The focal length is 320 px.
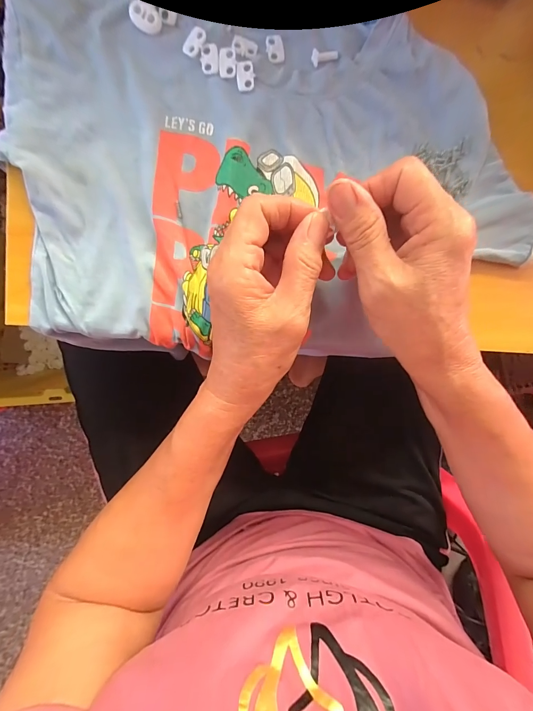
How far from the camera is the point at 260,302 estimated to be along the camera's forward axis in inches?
7.19

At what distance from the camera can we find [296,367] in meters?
0.721

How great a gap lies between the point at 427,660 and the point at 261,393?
0.173 m

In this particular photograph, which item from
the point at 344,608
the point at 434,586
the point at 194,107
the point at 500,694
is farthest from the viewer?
the point at 434,586

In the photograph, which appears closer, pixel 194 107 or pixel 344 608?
pixel 344 608

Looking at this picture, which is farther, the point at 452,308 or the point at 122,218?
the point at 122,218

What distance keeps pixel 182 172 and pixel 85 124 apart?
0.075 metres

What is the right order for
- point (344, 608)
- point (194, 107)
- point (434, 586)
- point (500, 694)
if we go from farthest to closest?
1. point (434, 586)
2. point (194, 107)
3. point (344, 608)
4. point (500, 694)

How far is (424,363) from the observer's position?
18.9cm

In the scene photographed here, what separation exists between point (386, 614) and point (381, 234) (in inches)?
9.38

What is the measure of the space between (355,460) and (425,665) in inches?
8.74

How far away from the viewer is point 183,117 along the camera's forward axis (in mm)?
234

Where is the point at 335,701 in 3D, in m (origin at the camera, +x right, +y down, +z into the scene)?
(0.036, 0.181, 0.167)

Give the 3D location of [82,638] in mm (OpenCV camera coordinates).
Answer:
(-120, 185, 209)

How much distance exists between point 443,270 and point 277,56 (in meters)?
0.208

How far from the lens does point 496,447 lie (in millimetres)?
209

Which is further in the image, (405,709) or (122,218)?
(122,218)

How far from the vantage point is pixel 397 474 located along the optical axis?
1.159ft

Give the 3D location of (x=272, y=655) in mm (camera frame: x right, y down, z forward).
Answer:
(3, 179, 190)

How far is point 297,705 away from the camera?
0.167 meters

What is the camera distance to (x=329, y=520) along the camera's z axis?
34.7 cm

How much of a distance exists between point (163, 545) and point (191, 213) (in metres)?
0.246

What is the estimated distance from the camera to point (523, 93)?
270 millimetres
